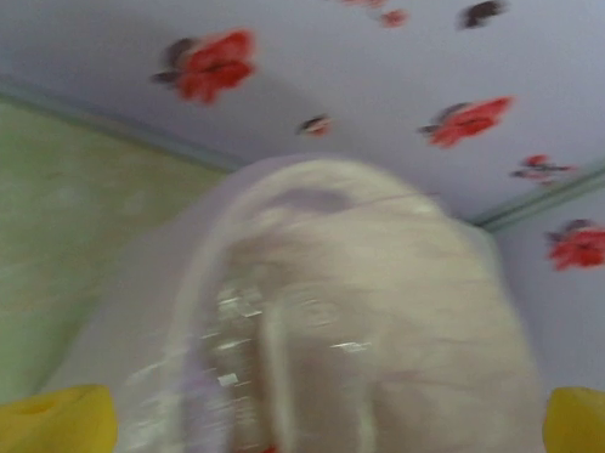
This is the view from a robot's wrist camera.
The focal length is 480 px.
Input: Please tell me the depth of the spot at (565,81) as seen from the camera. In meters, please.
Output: 0.568 meters or so.
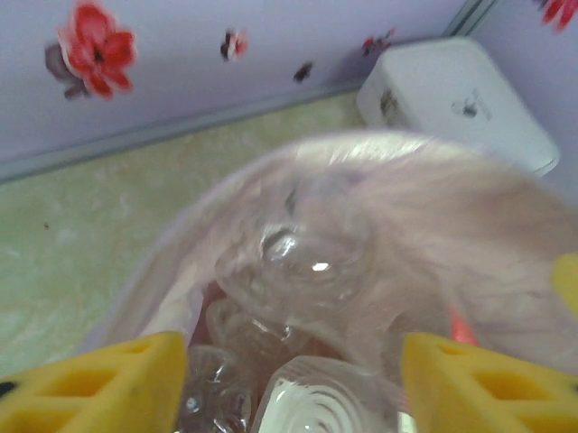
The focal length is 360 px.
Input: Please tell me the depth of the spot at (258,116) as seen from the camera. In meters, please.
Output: 0.525 meters or so.
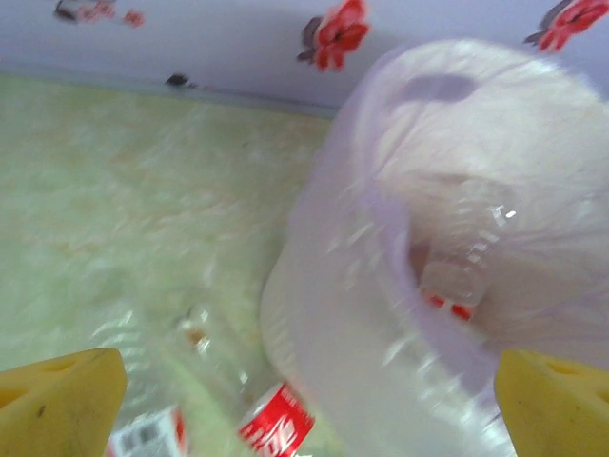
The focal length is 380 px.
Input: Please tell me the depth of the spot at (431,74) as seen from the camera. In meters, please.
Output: 0.256 meters or so.
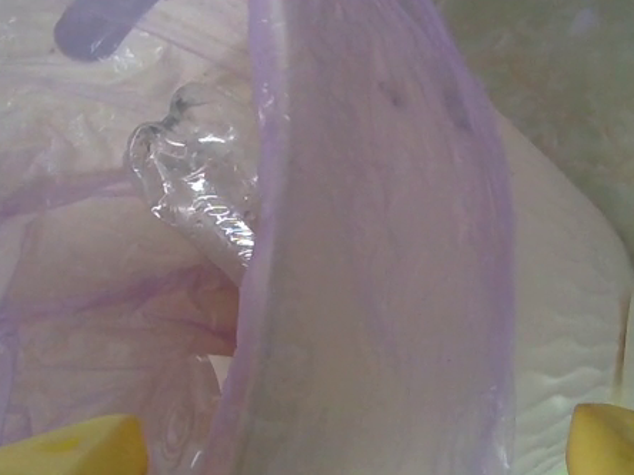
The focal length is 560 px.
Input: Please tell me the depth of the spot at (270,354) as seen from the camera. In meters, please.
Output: 0.082 meters or so.
